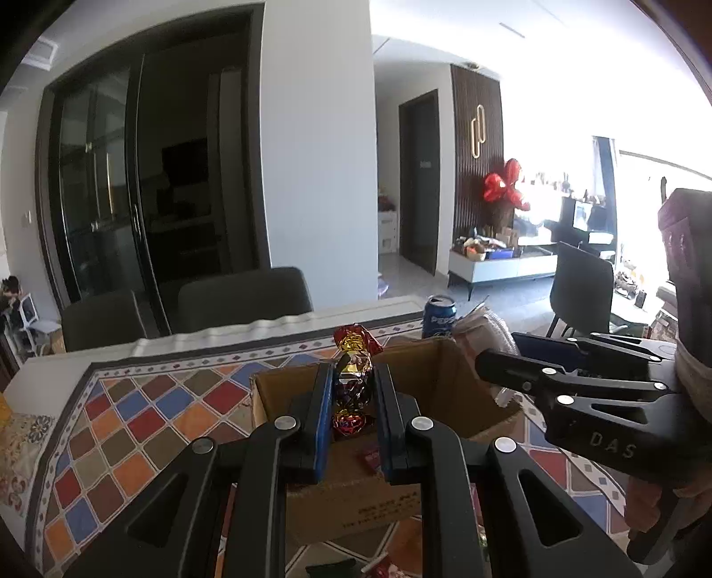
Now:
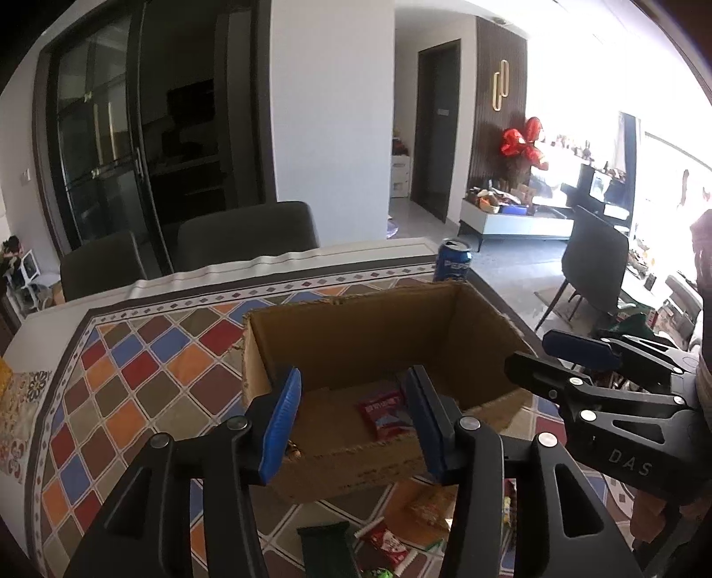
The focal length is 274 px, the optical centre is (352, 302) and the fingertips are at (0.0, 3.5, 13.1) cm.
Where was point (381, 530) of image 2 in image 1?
[386, 564]
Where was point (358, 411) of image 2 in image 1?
[358, 459]
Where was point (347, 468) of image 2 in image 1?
[348, 504]
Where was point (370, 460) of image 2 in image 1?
[368, 496]
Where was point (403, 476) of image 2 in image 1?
[403, 514]
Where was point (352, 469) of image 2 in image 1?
[353, 505]
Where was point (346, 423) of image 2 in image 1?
[346, 469]
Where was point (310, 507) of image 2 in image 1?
[318, 547]
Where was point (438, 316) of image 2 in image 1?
[425, 371]
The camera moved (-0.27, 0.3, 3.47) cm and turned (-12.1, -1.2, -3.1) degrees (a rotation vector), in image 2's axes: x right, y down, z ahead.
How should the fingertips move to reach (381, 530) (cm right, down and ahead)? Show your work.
Match in image 1: (386, 564)
Lens distortion: too large to triangulate
Estimated depth ≈ 19.2 cm
Right of the camera ≈ 2.8 cm
Down from the camera ≈ 21.7 cm
Offset = (right, down, depth) - fingertips = (2.8, 21.7, 19.2) - (0.0, 3.5, 13.1) = (2.8, 18.2, 6.1) cm
Would the fingertips close on that exact spot? no
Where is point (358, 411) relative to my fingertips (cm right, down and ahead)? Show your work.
Match in image 1: (358, 459)
Lens distortion: too large to triangulate
Estimated depth ≈ 31.4 cm
Right of the camera ≈ 0.7 cm
Down from the camera ≈ 13.2 cm
Offset = (right, down, depth) - fingertips = (0.7, 13.2, 31.4) - (0.0, 3.5, 13.1) = (0.7, 9.7, 18.3) cm
Would the fingertips close on that exact spot? no
